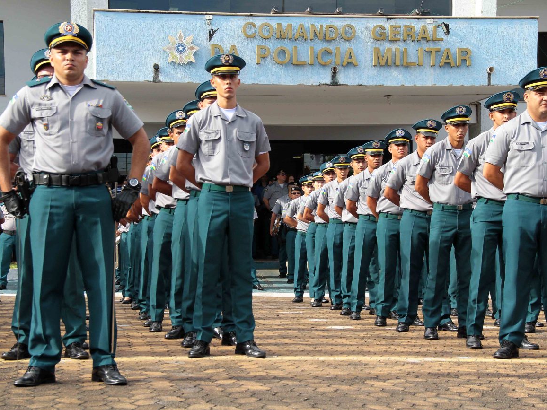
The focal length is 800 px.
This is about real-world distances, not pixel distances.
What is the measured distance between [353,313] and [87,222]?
20.6ft

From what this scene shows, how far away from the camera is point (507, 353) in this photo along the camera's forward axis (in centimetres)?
669

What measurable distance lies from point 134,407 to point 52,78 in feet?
7.50

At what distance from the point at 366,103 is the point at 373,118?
0.50 meters

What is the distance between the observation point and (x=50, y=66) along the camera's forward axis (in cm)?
682

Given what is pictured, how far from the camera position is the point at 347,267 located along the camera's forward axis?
462 inches

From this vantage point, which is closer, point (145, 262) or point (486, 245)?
point (486, 245)

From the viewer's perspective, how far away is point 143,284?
35.0ft

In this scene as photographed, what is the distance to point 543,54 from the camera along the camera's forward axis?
23012 mm

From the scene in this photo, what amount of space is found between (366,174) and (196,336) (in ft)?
18.5

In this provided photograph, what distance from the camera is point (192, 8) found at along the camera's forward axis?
19.7 meters

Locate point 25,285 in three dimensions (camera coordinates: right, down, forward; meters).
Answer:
(-1.76, 0.57, 5.68)

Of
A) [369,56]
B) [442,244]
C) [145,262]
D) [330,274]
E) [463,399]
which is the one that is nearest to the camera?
[463,399]

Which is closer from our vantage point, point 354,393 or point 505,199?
point 354,393

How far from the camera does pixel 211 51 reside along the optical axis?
1806 cm

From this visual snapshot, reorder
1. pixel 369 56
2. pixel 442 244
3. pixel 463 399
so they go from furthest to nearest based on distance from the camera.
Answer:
pixel 369 56
pixel 442 244
pixel 463 399

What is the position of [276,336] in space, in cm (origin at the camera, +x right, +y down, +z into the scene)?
(3, 135, 823)

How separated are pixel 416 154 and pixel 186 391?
5.60 metres

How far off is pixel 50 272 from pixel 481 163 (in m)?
4.31

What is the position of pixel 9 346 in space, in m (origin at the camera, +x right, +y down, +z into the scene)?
(-2.45, 1.32, 7.44)

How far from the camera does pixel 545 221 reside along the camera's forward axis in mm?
6680

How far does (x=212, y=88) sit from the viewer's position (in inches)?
322

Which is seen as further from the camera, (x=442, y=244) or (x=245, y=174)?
(x=442, y=244)
